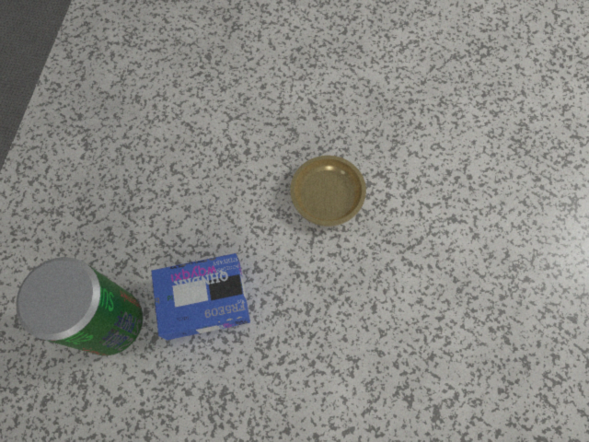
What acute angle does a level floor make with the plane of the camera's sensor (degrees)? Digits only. 20
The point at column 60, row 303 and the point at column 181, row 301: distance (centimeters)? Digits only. 11.7
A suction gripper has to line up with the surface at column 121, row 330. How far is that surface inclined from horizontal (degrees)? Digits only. 90
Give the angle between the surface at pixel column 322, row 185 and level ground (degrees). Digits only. 0
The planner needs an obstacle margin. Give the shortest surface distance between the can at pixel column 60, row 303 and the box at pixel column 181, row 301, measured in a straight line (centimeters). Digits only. 1.9
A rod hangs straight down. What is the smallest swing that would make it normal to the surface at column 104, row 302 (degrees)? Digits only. 90
